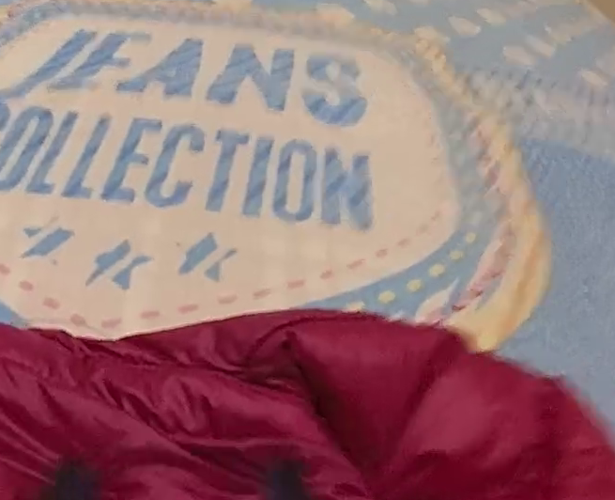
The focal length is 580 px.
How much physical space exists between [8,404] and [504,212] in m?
0.201

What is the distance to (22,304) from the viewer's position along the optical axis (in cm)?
15.3

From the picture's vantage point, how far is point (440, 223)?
8.70 inches

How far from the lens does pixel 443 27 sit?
410 millimetres

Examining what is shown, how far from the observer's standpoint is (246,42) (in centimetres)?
31.5

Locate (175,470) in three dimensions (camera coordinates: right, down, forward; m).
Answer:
(-0.027, 0.046, 0.112)

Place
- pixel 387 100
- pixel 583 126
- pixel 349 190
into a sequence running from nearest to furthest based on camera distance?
pixel 349 190
pixel 387 100
pixel 583 126

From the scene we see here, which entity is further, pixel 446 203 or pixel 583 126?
pixel 583 126

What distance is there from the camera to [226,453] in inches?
4.60

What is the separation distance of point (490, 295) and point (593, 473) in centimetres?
8.5

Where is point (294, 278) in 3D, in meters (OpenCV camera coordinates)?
(-0.004, 0.009, 0.183)

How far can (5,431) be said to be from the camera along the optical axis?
4.22 inches

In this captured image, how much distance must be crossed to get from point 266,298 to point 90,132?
108 millimetres

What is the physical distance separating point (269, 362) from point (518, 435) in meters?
0.061

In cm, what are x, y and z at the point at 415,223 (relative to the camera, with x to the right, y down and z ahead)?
(4.1, -1.1, 21.7)

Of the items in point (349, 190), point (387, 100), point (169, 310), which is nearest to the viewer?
point (169, 310)

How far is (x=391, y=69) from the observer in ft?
1.062

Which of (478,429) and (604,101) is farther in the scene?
(604,101)

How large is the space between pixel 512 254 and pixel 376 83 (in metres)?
0.131

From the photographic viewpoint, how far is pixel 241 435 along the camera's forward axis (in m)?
0.121

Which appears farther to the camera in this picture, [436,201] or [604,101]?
[604,101]

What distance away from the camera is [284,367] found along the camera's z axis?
131mm

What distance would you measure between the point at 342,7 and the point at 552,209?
22.6cm
